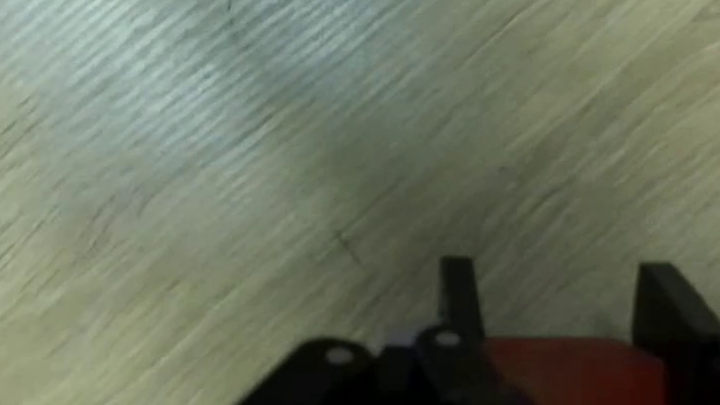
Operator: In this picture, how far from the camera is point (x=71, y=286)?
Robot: about 22.9 cm
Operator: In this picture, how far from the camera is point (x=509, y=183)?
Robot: about 23.2 cm
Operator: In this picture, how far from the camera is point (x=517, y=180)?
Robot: about 23.2 cm
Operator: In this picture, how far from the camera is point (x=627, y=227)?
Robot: about 23.4 cm
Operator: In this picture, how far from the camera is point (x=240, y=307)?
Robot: about 23.1 cm
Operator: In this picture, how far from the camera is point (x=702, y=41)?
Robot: about 23.2 cm
